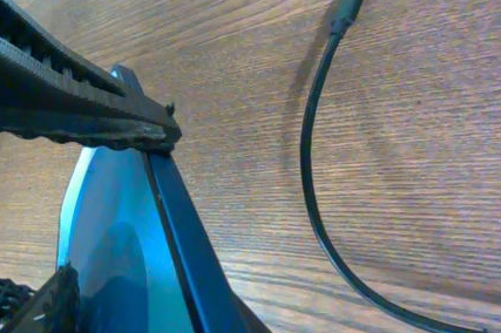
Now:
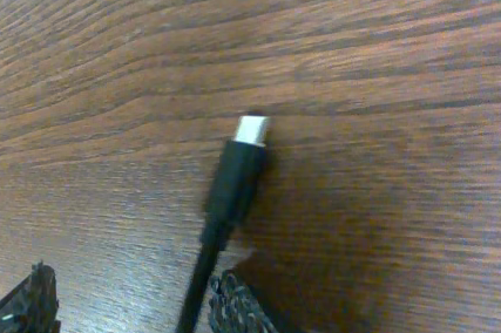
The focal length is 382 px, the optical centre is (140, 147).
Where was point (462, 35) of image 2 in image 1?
out of view
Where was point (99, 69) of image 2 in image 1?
out of view
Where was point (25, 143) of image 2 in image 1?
[194, 32]
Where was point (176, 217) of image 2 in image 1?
[307, 44]
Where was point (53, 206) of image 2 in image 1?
[214, 64]
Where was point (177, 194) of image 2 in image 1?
[309, 31]
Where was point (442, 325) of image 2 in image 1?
[454, 51]
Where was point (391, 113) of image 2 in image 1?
out of view
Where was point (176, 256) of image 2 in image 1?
[305, 65]
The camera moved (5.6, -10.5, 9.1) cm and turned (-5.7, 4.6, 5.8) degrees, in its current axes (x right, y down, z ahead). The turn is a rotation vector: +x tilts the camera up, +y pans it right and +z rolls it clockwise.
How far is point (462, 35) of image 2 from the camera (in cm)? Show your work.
In image 1: out of view, so can't triangulate
Depth by eye ≈ 7.1 cm
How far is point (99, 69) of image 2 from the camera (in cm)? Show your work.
In image 1: out of view, so can't triangulate
Depth by eye ≈ 13.2 cm
